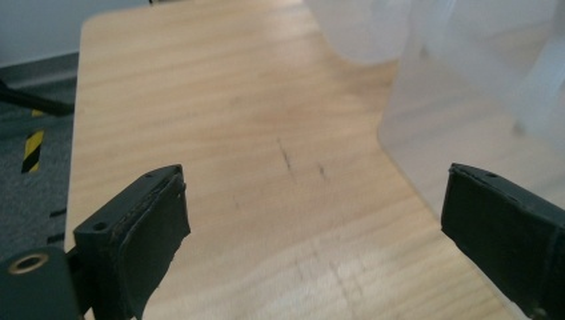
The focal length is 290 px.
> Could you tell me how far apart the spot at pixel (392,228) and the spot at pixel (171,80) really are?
22.4 cm or so.
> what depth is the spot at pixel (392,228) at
Close to 18.0 cm.
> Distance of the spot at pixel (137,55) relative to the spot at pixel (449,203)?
About 30.7 cm.
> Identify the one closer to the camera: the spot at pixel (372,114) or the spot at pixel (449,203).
Closer: the spot at pixel (449,203)
